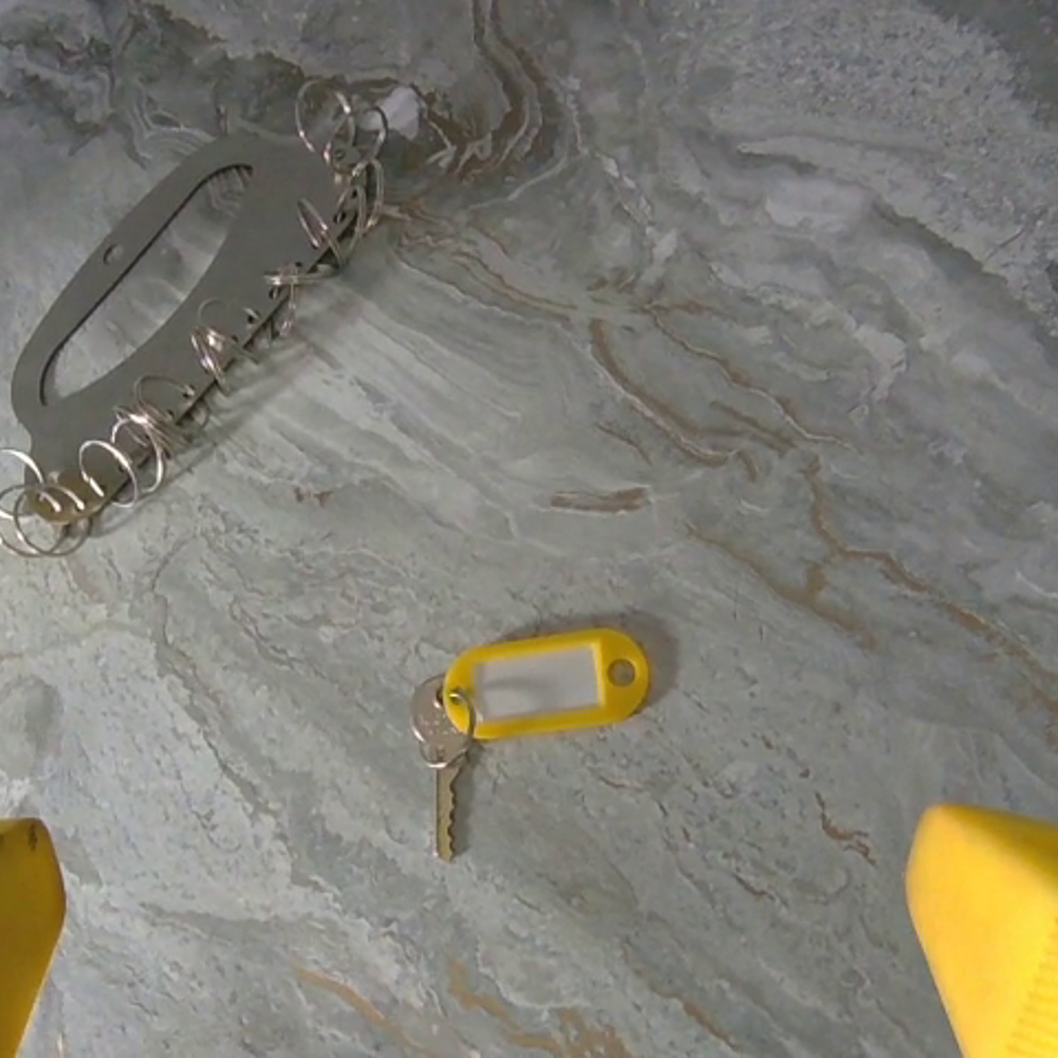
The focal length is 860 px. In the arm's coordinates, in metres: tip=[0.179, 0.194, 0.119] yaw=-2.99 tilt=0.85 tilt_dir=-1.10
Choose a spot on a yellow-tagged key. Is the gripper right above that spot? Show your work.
Yellow-tagged key: at (545, 684)
Going straight down, the gripper lands at: (649, 849)
Error right in the image ~ -0.021 m
Error up in the image ~ 0.037 m
Image right, in the arm's axes = (cos(yaw), sin(yaw)) = (cos(-2.99), sin(-2.99)) = (-0.989, -0.151)
Image up, in the arm's axes = (-sin(yaw), cos(yaw)) = (0.151, -0.989)
Move = error right * image right + error up * image up = -0.021 * (-0.989, -0.151) + 0.037 * (0.151, -0.989) = (0.026, -0.033) m
Target = tip + move = (0.179, 0.194) + (0.026, -0.033) = (0.205, 0.161) m
Distance to move = sqrt(0.026**2 + (-0.033)**2) = 0.042 m
Lined up (within 0.02 m)? 0.042 >= 0.02, so no
